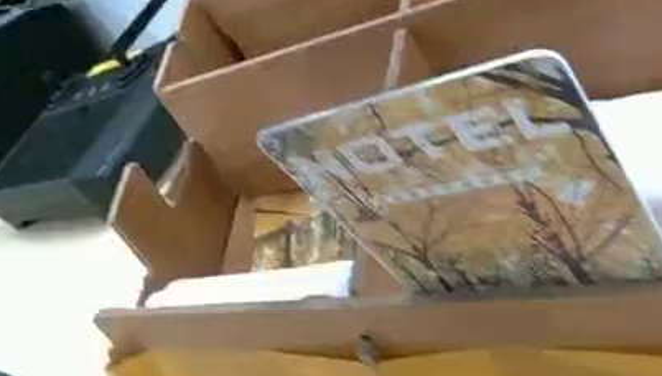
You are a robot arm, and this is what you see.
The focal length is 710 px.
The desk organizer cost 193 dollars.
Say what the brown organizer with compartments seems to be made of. It seems to be made of thin wood or fiberboard.
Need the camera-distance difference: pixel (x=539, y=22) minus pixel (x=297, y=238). -6.6 cm
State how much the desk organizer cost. 193 dollars
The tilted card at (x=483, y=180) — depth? 10.1 cm
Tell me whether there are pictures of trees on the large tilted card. Yes, there are.
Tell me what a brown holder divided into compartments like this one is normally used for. It is normally used for sorting and storing small items such as cards or papers.
